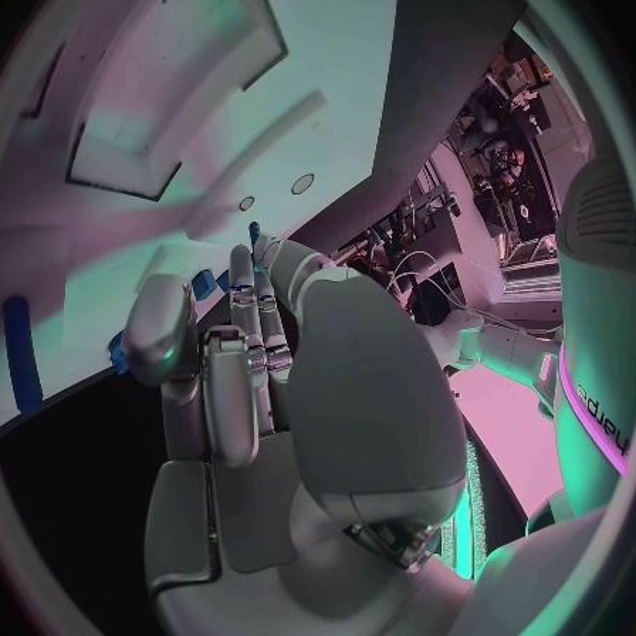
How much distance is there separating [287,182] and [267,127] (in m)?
0.049

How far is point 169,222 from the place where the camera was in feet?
0.294

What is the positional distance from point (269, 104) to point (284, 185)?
0.063 m

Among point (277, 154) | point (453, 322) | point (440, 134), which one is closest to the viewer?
point (277, 154)

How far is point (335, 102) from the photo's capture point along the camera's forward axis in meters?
0.087

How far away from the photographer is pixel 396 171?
0.264 meters

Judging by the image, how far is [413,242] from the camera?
1231 millimetres

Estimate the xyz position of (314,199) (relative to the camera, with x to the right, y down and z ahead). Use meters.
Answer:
(-0.003, -0.101, 0.189)

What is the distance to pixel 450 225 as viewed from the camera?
43.72 inches

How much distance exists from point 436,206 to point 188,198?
5.125 ft

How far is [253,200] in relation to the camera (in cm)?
12.3

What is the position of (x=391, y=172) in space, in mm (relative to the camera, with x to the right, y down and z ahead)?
(117, -183, 258)

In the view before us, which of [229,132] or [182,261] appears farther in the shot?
[182,261]

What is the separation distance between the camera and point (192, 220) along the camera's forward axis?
102 mm

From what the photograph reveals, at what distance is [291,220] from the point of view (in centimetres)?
20.3

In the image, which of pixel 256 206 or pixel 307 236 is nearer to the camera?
pixel 256 206

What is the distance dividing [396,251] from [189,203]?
0.756 m

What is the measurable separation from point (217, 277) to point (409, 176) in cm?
37.9

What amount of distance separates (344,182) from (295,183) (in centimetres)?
8.6

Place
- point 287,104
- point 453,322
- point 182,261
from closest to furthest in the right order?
point 287,104
point 182,261
point 453,322

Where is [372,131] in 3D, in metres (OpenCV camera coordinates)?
(0.049, -0.130, 0.133)

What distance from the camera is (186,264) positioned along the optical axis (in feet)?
0.444
